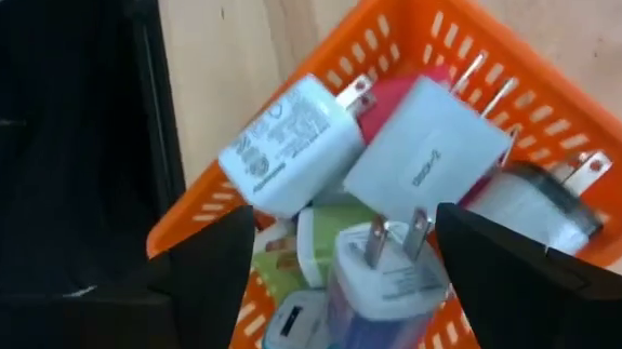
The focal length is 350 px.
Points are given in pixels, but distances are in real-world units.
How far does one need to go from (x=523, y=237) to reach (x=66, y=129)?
59.5 cm

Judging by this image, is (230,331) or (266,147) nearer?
(230,331)

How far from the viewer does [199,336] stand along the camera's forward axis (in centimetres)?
7.0

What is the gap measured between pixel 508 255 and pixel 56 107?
24.46 inches

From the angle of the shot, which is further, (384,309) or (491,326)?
(384,309)

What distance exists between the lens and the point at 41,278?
21.12 inches

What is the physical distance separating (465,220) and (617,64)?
0.128 meters

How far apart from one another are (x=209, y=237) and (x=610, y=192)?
0.406 feet

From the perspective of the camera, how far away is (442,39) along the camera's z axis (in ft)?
0.447

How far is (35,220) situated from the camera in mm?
530

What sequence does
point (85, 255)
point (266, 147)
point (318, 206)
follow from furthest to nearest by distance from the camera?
point (85, 255)
point (318, 206)
point (266, 147)

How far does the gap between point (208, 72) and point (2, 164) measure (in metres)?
0.502

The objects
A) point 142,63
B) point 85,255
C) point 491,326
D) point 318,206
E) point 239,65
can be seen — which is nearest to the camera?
point 491,326

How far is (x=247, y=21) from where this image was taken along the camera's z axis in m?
0.206

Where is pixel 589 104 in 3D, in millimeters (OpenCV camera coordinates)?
(89, -22, 108)

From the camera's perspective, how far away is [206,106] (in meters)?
0.216

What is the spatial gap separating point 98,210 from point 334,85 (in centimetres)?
46.9

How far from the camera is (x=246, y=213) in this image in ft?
0.331

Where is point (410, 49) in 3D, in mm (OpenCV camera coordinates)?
(46, -58, 159)

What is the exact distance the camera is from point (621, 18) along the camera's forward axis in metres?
0.148

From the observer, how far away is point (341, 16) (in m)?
0.188

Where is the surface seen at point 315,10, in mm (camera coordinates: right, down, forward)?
(3, -92, 193)

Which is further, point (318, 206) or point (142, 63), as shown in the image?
point (142, 63)
